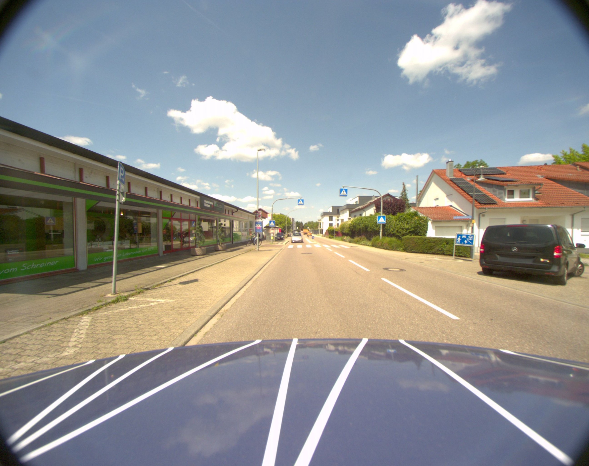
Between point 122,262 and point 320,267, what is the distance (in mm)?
9283

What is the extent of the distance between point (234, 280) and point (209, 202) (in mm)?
8750

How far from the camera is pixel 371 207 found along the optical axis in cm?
4907

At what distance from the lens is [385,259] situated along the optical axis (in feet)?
41.8

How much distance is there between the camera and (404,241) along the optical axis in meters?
15.9

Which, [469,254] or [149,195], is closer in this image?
[149,195]

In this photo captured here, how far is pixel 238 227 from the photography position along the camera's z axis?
94.5 feet

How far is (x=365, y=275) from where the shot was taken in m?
7.68

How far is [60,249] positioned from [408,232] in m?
20.4

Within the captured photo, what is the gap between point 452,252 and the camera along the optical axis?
13690mm

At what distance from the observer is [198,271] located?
8.15m

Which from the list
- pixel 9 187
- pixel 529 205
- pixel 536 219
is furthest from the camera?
pixel 536 219

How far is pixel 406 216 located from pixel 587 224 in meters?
12.9

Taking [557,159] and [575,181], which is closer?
[575,181]

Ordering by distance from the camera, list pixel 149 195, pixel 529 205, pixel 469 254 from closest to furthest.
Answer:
pixel 149 195 < pixel 469 254 < pixel 529 205

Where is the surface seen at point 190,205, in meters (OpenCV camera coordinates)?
(-8.03, -2.30, 15.78)

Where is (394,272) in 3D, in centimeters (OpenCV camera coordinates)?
(401, 149, 843)

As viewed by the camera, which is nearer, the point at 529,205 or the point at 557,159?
the point at 529,205

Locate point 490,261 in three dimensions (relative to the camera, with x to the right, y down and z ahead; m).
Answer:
(6.43, 0.87, 6.82)

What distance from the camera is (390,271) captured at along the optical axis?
857 centimetres

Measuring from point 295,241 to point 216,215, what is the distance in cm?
1668

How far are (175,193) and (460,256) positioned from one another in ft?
62.1

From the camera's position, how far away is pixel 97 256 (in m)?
8.50
